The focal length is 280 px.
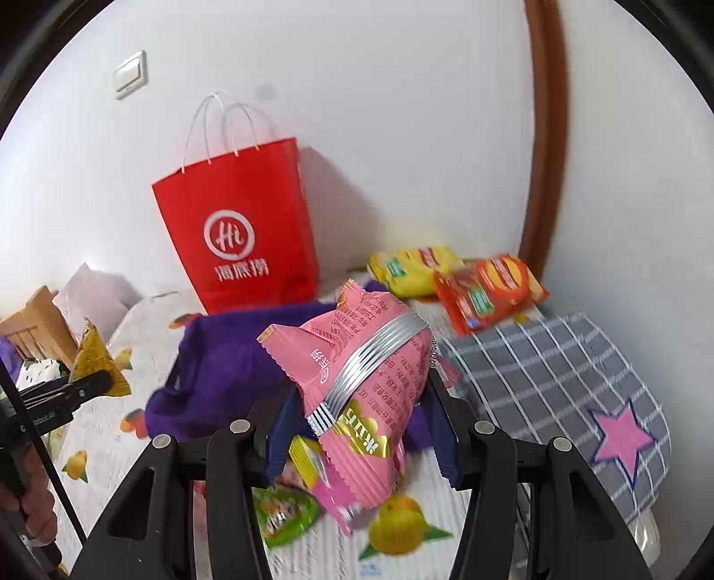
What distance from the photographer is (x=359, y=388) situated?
0.09 meters

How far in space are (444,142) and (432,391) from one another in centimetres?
47.4

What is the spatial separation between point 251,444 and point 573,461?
9.6cm

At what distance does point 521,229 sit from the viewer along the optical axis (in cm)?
53.7

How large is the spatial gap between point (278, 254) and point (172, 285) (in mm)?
358

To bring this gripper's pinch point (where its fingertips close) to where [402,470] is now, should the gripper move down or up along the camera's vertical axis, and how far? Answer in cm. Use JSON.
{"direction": "down", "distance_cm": 12.5}

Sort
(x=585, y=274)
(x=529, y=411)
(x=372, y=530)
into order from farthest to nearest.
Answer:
(x=585, y=274) → (x=529, y=411) → (x=372, y=530)

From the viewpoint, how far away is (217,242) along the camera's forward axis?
0.38 metres

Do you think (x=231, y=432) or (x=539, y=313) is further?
(x=539, y=313)

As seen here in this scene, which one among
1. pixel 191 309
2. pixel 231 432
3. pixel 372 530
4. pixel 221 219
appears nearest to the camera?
pixel 231 432

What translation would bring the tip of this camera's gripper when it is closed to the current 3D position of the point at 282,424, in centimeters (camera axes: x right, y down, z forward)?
(-2.7, 0.2, -4.9)

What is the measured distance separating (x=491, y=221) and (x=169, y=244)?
0.70 meters

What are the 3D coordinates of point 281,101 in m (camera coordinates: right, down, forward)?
(-0.132, -0.335, 0.351)

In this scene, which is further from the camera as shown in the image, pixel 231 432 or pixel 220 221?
pixel 220 221

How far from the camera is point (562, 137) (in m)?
0.35

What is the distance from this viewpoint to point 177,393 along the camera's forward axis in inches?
11.86

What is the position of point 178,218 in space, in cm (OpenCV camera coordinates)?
(-28.2, -13.3, 34.2)

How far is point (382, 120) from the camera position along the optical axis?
1.282ft

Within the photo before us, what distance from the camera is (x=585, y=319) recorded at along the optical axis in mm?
330

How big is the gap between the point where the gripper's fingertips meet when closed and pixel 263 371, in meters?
0.27

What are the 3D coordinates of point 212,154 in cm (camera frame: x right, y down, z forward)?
(-26.8, -27.0, 38.9)

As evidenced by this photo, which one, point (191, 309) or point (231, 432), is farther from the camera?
point (191, 309)

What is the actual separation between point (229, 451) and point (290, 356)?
0.166 feet

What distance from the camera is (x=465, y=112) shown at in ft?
1.25

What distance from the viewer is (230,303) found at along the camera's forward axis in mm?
460

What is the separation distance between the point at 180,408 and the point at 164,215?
29.0 centimetres

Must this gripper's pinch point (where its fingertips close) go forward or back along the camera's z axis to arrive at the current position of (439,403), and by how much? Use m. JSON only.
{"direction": "back", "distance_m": 0.041}
